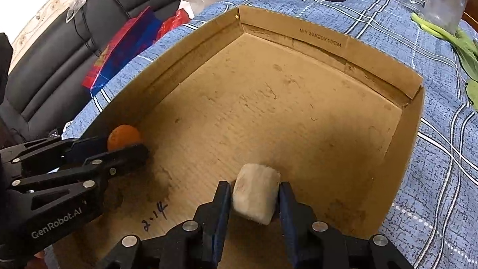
[request] To widen the gap between the orange at pixel column 123, row 136 and the pale cut cylinder at pixel column 258, row 183 by moving only the orange at pixel column 123, row 136, should it be shoved left or right in the image? Answer in JSON.
[reply] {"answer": "left"}
[request] Which side of the pale cut cylinder at pixel column 258, row 183, left or right from the camera's view, is farther from the orange at pixel column 123, row 136 for a hand to reach in? Answer in JSON.
[reply] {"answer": "right"}
